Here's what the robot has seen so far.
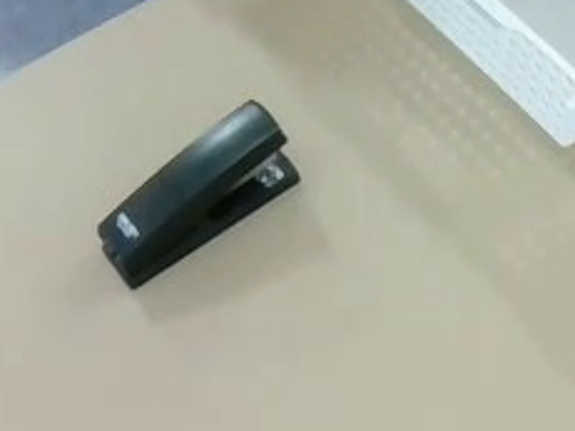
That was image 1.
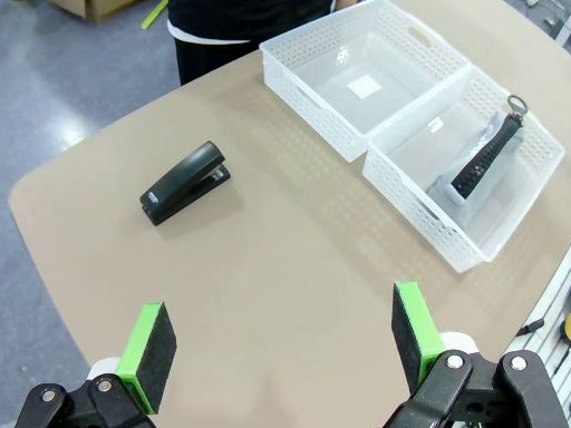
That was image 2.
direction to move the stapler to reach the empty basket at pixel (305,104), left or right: right
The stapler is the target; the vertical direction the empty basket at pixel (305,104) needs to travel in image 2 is down.
